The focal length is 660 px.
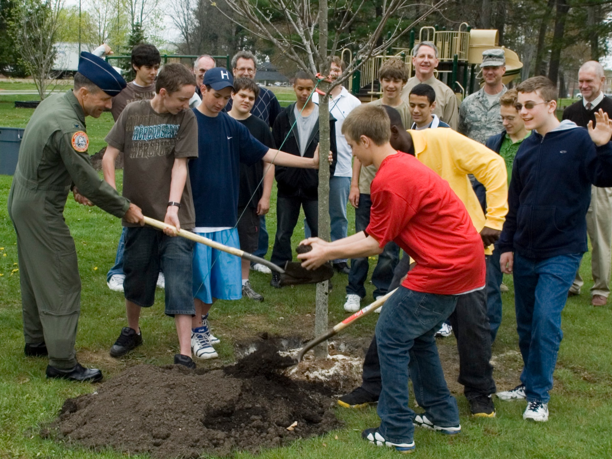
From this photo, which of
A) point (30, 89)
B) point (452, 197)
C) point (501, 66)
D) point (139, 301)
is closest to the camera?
point (452, 197)

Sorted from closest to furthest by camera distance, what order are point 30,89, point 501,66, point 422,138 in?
1. point 422,138
2. point 501,66
3. point 30,89

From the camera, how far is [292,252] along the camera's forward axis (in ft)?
28.5

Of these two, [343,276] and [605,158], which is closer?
[605,158]

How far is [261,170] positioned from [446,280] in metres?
3.72

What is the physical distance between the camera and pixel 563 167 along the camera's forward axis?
432 cm

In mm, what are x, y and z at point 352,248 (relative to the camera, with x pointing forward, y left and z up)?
(3696, -259, -105)

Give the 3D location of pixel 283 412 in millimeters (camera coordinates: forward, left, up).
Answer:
(4177, 145, -1153)

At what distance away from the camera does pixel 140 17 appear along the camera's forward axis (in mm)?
44028

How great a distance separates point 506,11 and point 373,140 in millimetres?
30308

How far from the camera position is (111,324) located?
590cm

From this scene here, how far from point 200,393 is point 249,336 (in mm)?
1732

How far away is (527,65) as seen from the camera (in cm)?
5908

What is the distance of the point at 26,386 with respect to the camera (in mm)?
4463

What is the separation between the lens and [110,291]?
680cm

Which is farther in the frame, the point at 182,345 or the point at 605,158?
the point at 182,345

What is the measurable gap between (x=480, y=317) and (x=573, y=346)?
198cm

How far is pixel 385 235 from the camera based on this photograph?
3543mm

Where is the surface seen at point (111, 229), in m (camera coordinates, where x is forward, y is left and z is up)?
(9.64, 2.83, 0.01)

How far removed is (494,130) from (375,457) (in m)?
3.98

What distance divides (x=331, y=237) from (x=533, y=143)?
344 centimetres

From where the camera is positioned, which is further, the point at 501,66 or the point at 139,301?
the point at 501,66

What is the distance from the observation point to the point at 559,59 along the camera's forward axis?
26.6 meters
